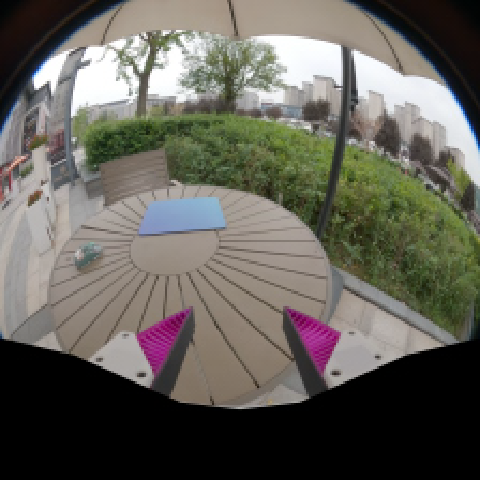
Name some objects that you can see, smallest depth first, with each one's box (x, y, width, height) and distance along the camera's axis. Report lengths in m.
teal patterned object: [75, 242, 28, 28], 0.369 m
blue rectangular mat: [139, 197, 88, 39], 0.579 m
brown wooden chair: [101, 150, 68, 56], 0.975 m

